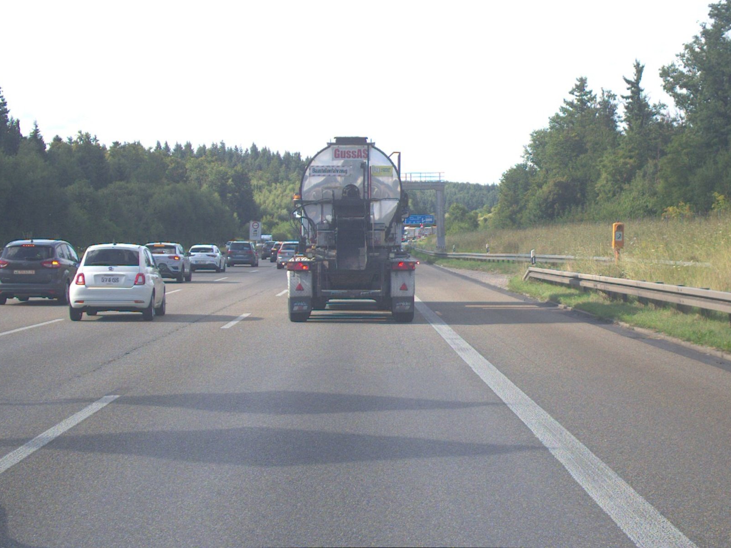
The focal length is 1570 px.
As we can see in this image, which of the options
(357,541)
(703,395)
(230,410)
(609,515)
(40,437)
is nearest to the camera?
(357,541)

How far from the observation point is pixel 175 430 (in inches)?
503

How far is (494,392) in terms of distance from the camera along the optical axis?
15908mm

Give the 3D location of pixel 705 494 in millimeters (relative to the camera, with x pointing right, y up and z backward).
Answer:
(2074, -1337, -9535)

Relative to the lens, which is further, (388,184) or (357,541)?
(388,184)

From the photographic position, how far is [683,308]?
2841cm

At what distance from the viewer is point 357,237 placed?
98.6 feet

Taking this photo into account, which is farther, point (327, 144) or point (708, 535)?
point (327, 144)

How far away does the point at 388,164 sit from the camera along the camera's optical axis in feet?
98.9

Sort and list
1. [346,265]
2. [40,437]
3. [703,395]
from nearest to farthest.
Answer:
[40,437] < [703,395] < [346,265]

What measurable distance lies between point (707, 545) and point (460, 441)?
422 cm

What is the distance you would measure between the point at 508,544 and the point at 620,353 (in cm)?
1381

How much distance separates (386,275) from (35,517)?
2108 cm

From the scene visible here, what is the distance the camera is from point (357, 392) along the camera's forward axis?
1592 cm

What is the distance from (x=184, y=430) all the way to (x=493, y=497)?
3.80m

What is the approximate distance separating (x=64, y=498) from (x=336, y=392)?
6.63 metres

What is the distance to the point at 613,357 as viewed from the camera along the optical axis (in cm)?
2073

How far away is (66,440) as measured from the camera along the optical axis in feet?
39.6

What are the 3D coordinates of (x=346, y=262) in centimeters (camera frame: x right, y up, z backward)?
(-35, 21, -2951)

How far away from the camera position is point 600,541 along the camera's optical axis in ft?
26.3

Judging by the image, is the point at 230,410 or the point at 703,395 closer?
the point at 230,410

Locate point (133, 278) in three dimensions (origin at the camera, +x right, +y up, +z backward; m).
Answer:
(-4.33, -0.08, -29.22)

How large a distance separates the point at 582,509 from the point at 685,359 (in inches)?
471
